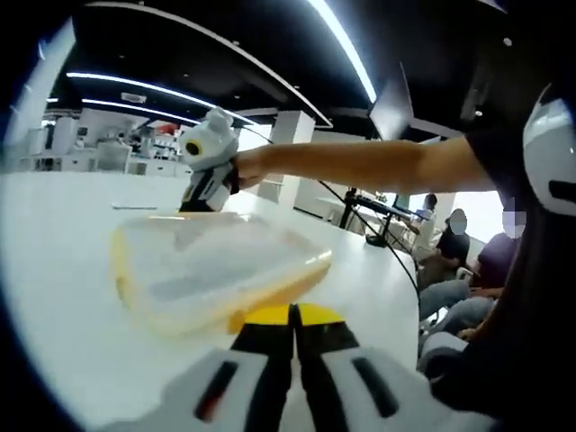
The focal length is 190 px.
Input: How far is the point at [242, 118] to the point at [369, 175]?
[a] 20.5 feet
[b] 177.5 feet
[c] 42.1 feet
[d] 86.5 feet
Output: [a] 20.5 feet
Input: The point at [311, 55] to the point at [254, 57], how far?
[a] 7.9 feet
[b] 3.0 feet
[c] 13.0 feet
[d] 4.9 feet
Output: [b] 3.0 feet
Input: The point at [311, 55] or the point at [318, 81], farther from camera?
[a] the point at [311, 55]
[b] the point at [318, 81]
Output: [b] the point at [318, 81]
Input: Tell me which of the point at [408, 256] and the point at [242, 118] sits nearer to the lens.
[a] the point at [408, 256]
[b] the point at [242, 118]
Output: [a] the point at [408, 256]
Input: The point at [318, 81] to the point at [208, 90], how far?
[a] 8.9 feet
[b] 53.8 feet
[c] 29.5 feet
[d] 16.2 feet
Output: [a] 8.9 feet
